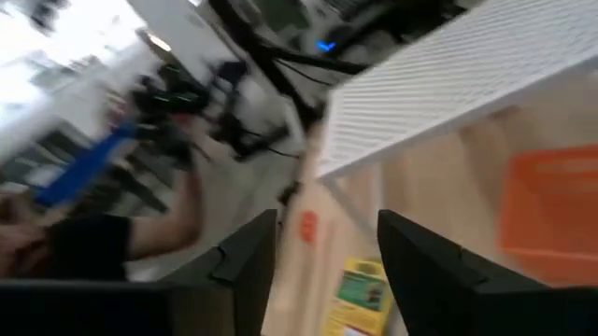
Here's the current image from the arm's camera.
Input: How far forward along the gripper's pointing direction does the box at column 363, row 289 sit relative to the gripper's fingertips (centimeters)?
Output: Estimated 18.4 centimeters.
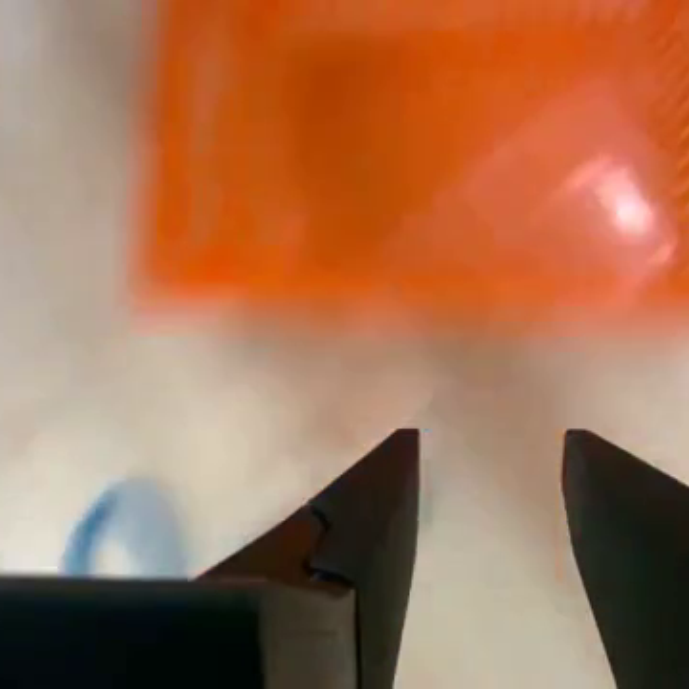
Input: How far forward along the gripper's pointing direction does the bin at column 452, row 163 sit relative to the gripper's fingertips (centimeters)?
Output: Estimated 11.6 centimeters.
